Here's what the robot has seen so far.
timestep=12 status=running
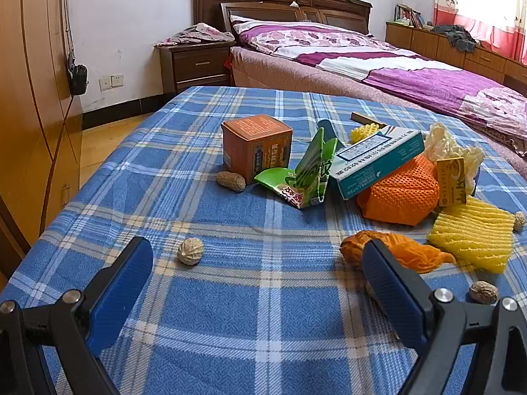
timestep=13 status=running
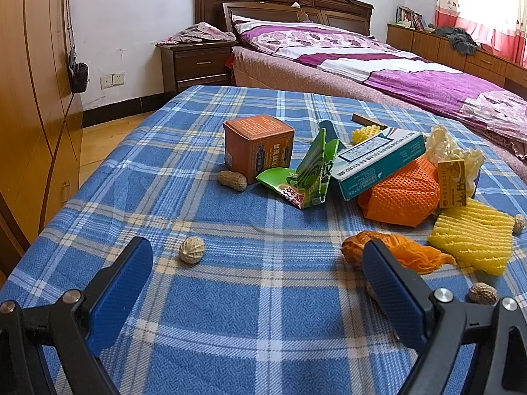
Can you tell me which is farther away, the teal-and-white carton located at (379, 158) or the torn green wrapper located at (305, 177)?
torn green wrapper
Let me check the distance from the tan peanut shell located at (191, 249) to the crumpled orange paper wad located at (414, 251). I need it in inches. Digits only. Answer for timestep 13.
5.6
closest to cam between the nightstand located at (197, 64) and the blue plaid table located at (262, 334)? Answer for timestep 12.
blue plaid table
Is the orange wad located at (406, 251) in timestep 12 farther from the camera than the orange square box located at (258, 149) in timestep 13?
nope
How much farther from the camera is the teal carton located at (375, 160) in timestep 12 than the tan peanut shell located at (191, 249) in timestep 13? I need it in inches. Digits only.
1.4
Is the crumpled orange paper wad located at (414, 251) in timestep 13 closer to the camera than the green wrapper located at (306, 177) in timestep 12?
yep
